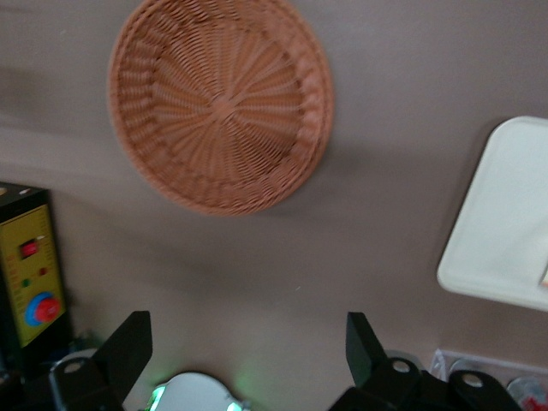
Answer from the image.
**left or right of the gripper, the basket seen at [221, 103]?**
left

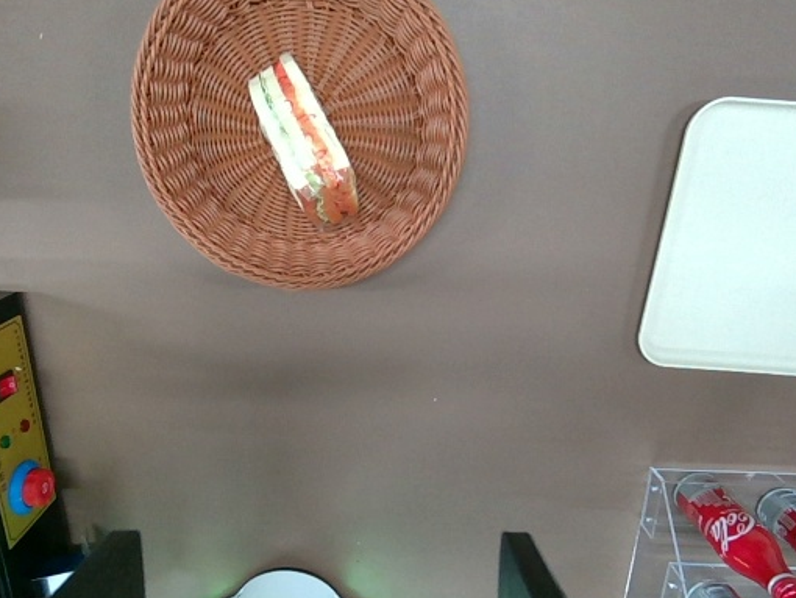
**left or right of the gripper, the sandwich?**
left

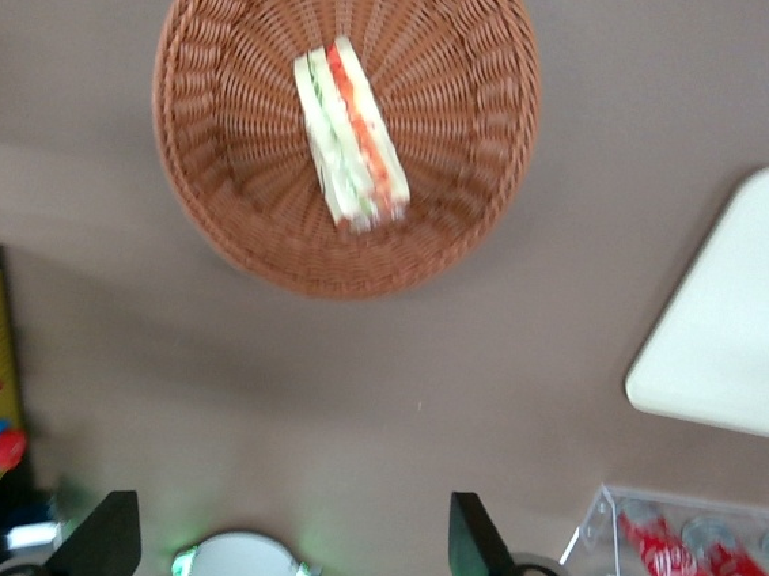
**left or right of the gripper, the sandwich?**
right

